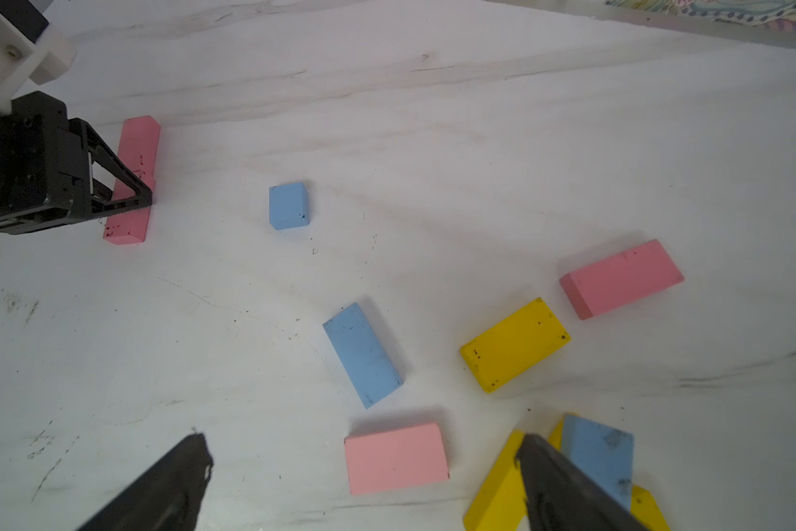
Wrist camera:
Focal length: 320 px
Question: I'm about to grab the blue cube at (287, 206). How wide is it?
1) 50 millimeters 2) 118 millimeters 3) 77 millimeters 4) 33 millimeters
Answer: 4

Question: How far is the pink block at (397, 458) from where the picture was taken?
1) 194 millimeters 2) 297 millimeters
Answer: 1

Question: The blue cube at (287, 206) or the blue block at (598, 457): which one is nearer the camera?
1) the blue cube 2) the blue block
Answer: 2

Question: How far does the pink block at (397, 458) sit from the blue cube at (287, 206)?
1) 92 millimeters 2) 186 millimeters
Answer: 2

